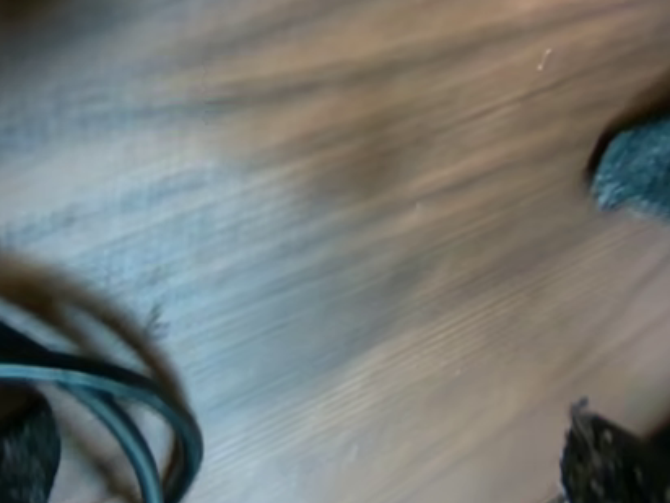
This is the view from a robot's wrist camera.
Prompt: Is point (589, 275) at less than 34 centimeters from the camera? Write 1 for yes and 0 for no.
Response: 1

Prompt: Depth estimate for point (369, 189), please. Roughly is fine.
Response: That's 10 centimeters.

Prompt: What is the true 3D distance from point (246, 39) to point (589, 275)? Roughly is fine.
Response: Just about 15 centimeters.

